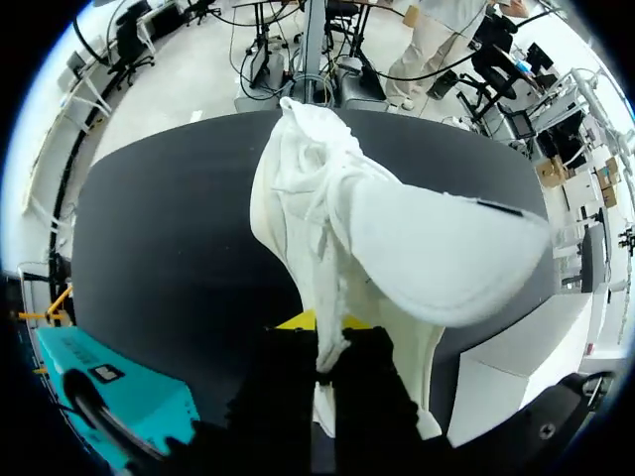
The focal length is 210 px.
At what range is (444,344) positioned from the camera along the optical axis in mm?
230

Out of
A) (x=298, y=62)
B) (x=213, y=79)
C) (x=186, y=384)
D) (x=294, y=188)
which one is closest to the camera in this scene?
(x=294, y=188)

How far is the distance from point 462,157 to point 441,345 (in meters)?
0.315

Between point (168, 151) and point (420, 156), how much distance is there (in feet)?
1.362

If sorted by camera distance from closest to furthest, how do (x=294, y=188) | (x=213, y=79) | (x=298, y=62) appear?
(x=294, y=188) < (x=298, y=62) < (x=213, y=79)

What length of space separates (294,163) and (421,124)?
0.298m

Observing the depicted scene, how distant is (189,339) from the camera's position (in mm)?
210

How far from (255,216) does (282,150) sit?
55 millimetres

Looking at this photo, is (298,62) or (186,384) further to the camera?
(298,62)

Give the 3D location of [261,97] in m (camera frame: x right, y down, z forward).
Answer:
(-0.281, -0.624, 0.788)

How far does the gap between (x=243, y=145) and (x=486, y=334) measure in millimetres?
488

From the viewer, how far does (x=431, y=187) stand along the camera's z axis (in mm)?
275

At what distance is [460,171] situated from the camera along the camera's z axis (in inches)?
11.36

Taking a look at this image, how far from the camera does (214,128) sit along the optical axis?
275 millimetres

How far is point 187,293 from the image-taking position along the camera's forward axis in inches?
8.79

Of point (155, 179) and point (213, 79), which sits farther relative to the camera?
point (213, 79)

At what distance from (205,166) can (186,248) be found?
121 mm

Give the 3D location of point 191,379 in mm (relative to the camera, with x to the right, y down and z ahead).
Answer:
(-185, 208, 197)

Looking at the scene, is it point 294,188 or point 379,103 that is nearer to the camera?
point 294,188

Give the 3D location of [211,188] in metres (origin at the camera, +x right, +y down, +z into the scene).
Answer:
(-0.151, -0.060, 0.253)

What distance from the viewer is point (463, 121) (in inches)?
50.61

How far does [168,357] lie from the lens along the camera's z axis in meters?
0.200

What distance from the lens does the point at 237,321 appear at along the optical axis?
0.727 ft
